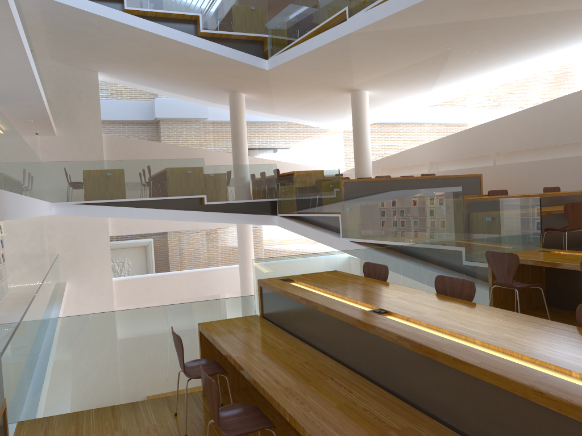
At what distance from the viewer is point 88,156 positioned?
13.7 meters

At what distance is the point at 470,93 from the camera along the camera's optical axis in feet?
37.5

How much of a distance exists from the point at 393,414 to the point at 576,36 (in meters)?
8.21

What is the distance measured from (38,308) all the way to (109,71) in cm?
836

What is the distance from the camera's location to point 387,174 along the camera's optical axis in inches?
584

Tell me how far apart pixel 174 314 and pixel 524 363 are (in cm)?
293

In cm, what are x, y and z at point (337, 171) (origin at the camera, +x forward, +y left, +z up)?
(887, -82, 83)

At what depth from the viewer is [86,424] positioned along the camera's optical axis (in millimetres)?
3738

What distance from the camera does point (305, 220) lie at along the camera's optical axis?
10.5m

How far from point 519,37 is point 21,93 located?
8.30 metres

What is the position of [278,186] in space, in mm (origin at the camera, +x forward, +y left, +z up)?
(11037, 280, 691)

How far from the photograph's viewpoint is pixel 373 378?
104 inches

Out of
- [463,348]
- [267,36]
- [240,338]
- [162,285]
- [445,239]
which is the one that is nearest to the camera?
[463,348]

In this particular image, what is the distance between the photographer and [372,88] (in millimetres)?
12029

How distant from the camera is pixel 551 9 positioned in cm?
709

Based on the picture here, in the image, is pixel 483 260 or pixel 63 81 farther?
pixel 63 81

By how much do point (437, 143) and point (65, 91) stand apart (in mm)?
9803

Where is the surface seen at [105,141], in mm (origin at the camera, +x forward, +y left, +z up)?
(13951, 5136, 2116)

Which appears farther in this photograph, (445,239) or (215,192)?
(215,192)

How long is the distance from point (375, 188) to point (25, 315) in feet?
19.5

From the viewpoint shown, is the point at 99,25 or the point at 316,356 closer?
the point at 316,356

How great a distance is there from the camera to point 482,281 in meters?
5.15

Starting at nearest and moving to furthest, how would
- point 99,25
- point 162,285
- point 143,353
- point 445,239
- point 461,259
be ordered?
point 143,353 < point 461,259 < point 445,239 < point 99,25 < point 162,285
